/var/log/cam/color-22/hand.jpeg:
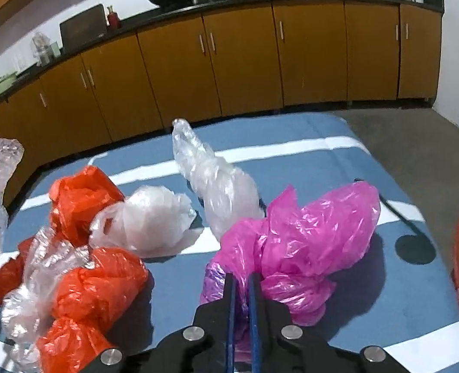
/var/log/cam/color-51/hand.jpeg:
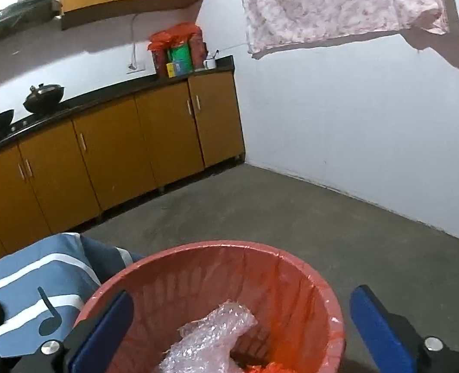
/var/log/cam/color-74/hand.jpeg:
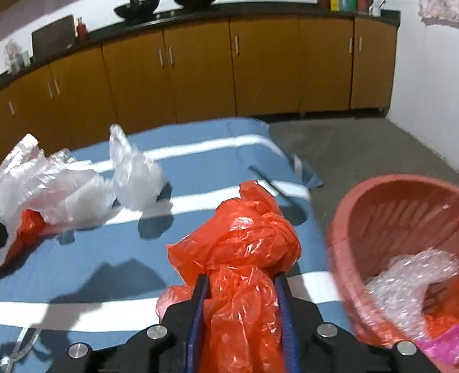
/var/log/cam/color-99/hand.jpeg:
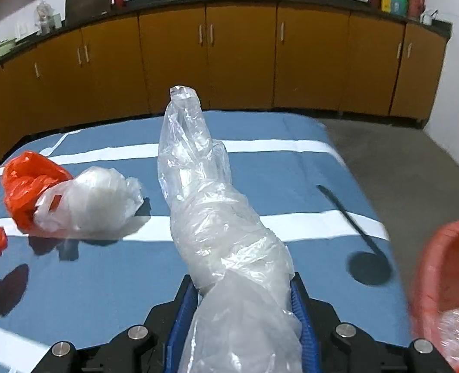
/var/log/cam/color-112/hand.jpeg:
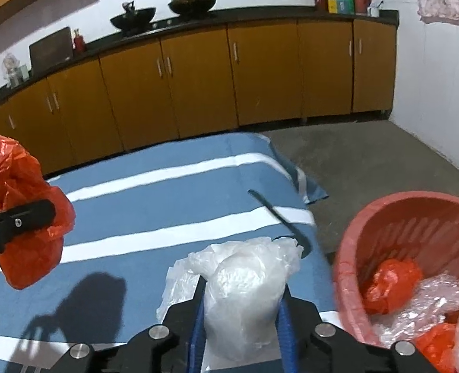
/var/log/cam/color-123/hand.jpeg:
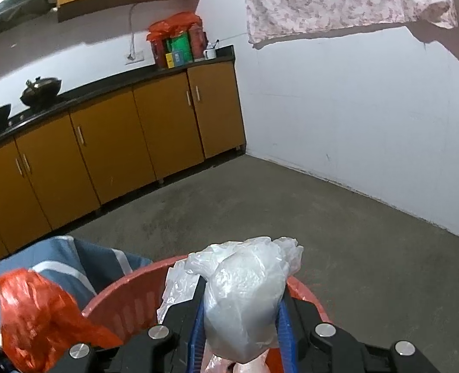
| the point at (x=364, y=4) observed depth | 32.8 inches |
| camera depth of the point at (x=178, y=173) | 77.0 inches |
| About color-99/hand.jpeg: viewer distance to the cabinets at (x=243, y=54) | 53.8 inches |
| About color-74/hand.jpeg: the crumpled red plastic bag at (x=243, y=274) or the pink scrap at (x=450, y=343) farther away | the pink scrap |
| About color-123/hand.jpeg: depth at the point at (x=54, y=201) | 55.0 inches |
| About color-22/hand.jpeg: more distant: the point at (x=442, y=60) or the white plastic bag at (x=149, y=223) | the point at (x=442, y=60) |
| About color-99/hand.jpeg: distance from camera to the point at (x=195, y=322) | 3.2 inches |
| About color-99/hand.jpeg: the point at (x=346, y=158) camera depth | 49.0 inches |
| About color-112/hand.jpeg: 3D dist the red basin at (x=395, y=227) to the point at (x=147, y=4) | 83.2 inches |
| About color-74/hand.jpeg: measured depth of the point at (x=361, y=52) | 57.3 inches |
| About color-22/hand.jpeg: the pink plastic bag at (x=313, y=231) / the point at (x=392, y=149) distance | 51.4 inches |
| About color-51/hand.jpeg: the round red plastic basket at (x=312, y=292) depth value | 9.9 inches |
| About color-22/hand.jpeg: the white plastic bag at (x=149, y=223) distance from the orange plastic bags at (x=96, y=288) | 2.9 inches |
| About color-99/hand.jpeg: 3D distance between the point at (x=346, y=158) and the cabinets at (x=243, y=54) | 31.3 inches |
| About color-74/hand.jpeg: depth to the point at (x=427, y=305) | 12.2 inches |
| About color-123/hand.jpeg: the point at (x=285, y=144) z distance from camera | 66.7 inches |
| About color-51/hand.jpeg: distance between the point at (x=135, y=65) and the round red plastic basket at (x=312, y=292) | 88.0 inches |
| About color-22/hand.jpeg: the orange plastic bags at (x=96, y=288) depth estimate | 5.6 inches |
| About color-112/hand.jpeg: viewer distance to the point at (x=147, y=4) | 62.6 inches |
